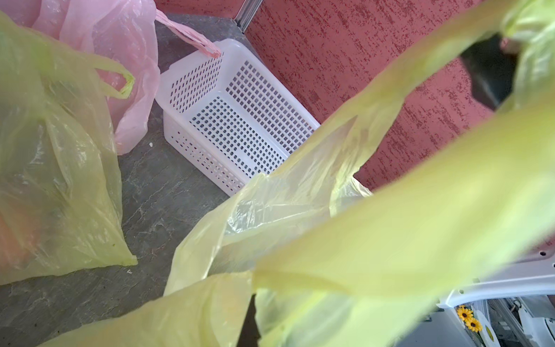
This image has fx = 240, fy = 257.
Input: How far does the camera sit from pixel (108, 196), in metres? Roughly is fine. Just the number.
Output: 0.23
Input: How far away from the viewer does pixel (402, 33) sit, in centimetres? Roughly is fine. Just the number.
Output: 59
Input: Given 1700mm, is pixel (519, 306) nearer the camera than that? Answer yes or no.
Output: yes
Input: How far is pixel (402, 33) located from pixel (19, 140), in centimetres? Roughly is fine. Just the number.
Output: 71
